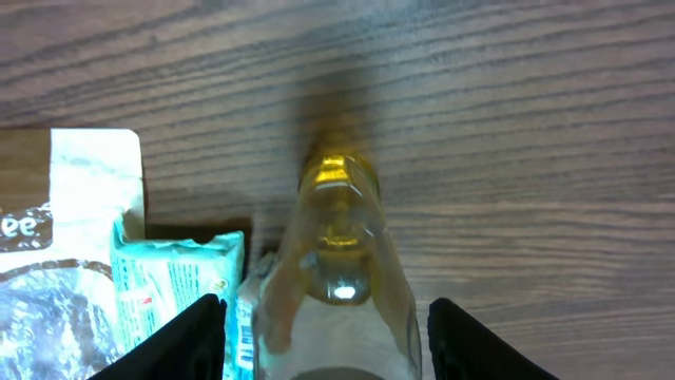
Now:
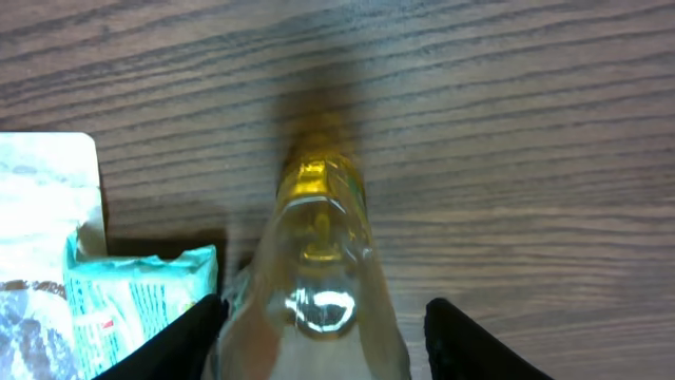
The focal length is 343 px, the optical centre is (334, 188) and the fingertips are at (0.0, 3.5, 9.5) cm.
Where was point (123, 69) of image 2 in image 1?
[167, 73]
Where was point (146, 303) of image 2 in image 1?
[181, 281]
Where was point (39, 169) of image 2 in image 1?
[92, 161]
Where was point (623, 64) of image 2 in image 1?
[618, 70]
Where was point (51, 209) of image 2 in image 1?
[100, 196]
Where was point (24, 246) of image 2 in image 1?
[76, 229]
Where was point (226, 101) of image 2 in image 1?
[255, 103]
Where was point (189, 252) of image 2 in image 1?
[220, 237]
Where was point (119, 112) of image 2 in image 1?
[162, 111]
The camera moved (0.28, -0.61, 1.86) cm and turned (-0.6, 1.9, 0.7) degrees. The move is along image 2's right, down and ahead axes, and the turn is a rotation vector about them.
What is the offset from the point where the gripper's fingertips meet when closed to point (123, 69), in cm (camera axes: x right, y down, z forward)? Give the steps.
Match in image 1: (167, 73)
Lens distortion: small
With the camera's turn undone = (167, 73) rotated by (0.6, -1.9, -0.7) degrees = (151, 69)
Shift in x = 151 - 123 = 28 px
Pixels from centre = 151 - 334 = -183 px
Depth = (focal length · move right - pixels from centre · move ahead) / shift = (343 · 0.28 - (-183) · 1.86) / 28 = (96.04 - (-340.38)) / 28 = 436.42 / 28 = 15.6 cm
Right of the camera = (x - centre x) · depth / focal length = (123 - 334) · 15.6 / 343 = -9.6 cm
Down from the camera = (y - centre y) · depth / focal length = (69 - 188) · 15.6 / 343 = -5.4 cm
Offset = (right, down, depth) - fingertips = (-9.6, -5.4, 15.6) - (0.0, 3.5, 9.5) = (-9.6, -8.9, 6.1) cm
Between the fingers? no
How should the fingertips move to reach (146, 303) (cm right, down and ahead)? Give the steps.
Match in image 1: (181, 281)
Lens distortion: small
With the camera's turn undone = (181, 281) rotated by (0.6, -1.9, -0.7) degrees = (169, 281)
Shift in x = 169 - 146 = 23 px
Pixels from centre = 169 - 334 = -165 px
Depth = (focal length · move right - pixels from centre · move ahead) / shift = (343 · 0.28 - (-165) · 1.86) / 23 = (96.04 - (-306.9)) / 23 = 402.94 / 23 = 17.5 cm
Right of the camera = (x - centre x) · depth / focal length = (146 - 334) · 17.5 / 343 = -9.6 cm
Down from the camera = (y - centre y) · depth / focal length = (303 - 188) · 17.5 / 343 = 5.9 cm
Offset = (right, down, depth) - fingertips = (-9.6, 5.9, 17.5) - (0.0, 3.5, 9.5) = (-9.6, 2.4, 8.0) cm
Between the fingers? no
